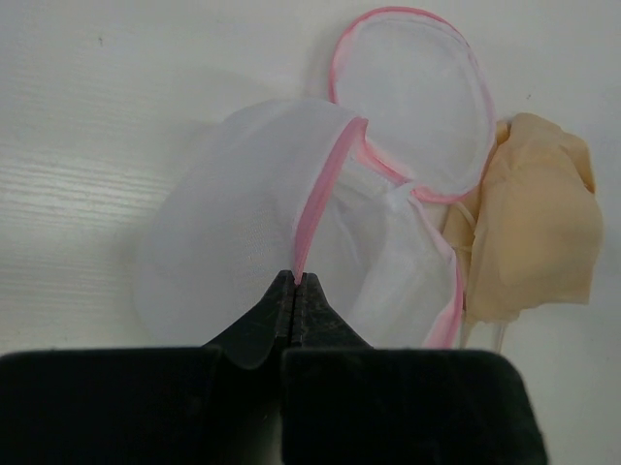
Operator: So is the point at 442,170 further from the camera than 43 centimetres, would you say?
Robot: No
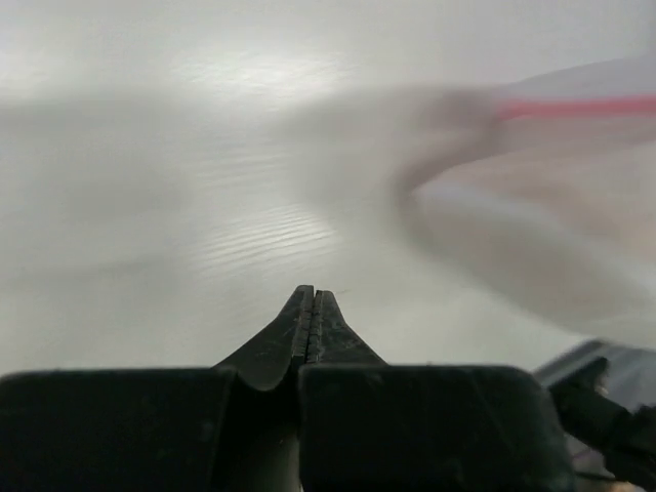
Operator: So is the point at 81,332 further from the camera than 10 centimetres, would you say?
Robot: Yes
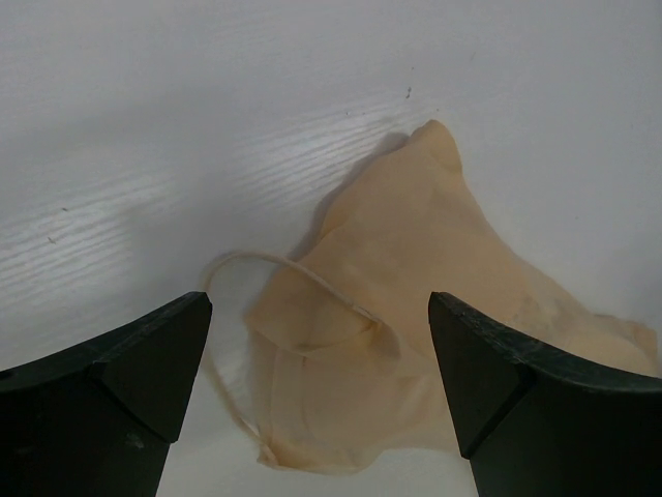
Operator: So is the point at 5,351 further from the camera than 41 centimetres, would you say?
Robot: No
